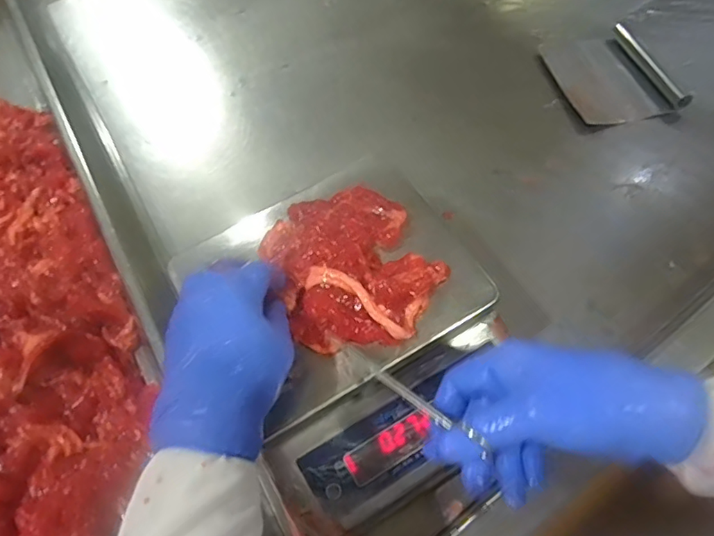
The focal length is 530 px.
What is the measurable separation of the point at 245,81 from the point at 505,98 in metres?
0.36

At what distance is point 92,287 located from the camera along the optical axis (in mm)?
539

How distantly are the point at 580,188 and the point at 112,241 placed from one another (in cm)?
51.6

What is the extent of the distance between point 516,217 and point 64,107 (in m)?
0.56

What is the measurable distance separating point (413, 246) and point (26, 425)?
0.38 m

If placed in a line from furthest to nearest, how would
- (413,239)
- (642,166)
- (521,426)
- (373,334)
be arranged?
(642,166) > (413,239) > (373,334) > (521,426)

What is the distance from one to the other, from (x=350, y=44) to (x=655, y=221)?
47.0 centimetres

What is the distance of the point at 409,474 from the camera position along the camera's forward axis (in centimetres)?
43.0

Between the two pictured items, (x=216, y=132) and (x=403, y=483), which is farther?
(x=216, y=132)

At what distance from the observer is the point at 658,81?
671 millimetres

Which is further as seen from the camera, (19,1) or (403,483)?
(19,1)

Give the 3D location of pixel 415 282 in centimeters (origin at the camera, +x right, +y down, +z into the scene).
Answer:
(4.4, 1.1, 40.4)

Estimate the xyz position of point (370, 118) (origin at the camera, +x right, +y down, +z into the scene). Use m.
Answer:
(0.019, -0.204, 0.724)

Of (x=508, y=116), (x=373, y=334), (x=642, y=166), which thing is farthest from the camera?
(x=508, y=116)

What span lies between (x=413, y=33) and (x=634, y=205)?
1.287ft

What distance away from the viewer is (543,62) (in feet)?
2.35

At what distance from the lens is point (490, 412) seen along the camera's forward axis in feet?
0.98

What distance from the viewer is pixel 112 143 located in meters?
0.69

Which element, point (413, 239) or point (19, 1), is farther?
point (19, 1)

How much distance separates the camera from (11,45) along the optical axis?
783 mm

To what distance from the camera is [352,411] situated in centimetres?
41.7

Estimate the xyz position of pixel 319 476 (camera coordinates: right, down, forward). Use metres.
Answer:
(-0.029, 0.163, 0.413)

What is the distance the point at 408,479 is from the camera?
1.412 feet
